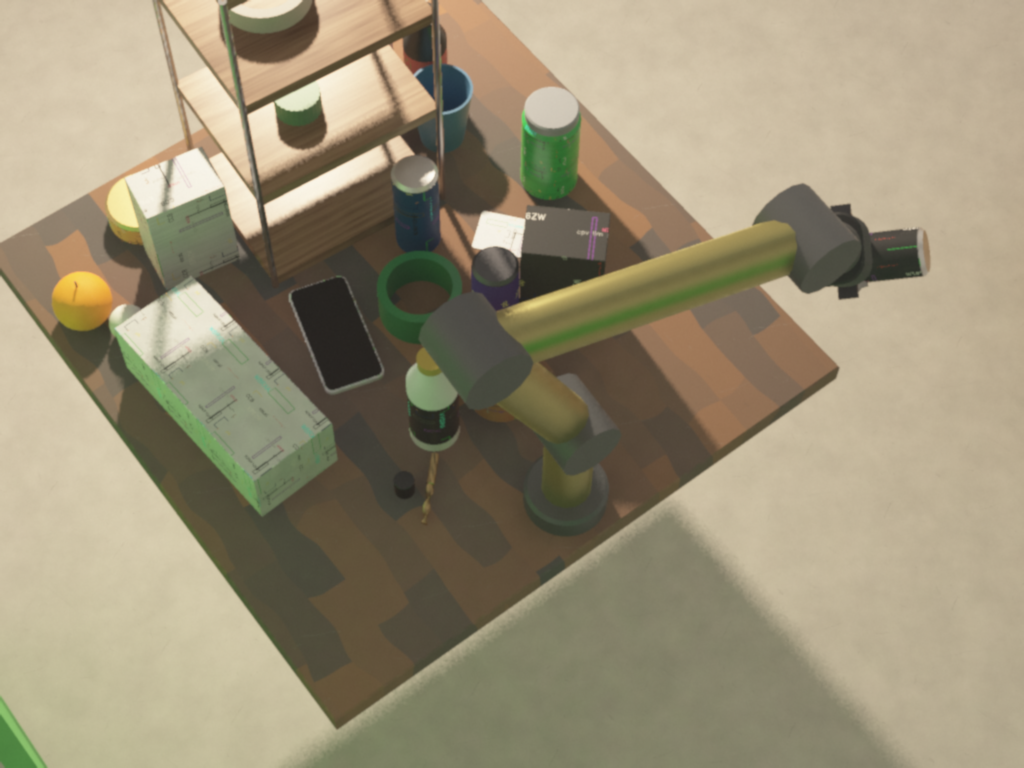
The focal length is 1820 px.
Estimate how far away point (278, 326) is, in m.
2.102
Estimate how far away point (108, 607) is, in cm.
284.7
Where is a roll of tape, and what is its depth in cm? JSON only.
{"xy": [406, 274], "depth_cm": 211.5}
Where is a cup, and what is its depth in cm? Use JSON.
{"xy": [452, 105], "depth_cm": 222.8}
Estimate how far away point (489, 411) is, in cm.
202.0
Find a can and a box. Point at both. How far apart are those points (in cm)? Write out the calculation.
Can: pixel (416, 203), depth ≈ 205.6 cm
Box: pixel (227, 395), depth ≈ 195.8 cm
Difference across the image ≈ 29.3 cm
Depth difference = 205.6 − 195.8 = 9.8 cm
Total distance = √(difference across the image² + depth difference²) = √(29.3² + 9.8²) = 30.9 cm
